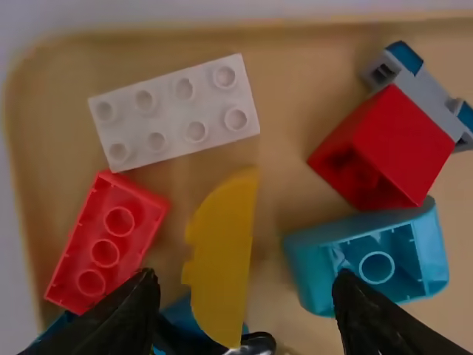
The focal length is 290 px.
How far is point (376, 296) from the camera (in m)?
0.072
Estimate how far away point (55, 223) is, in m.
0.135
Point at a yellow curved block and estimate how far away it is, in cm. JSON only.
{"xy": [225, 252], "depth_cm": 10.2}
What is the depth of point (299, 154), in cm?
12.5
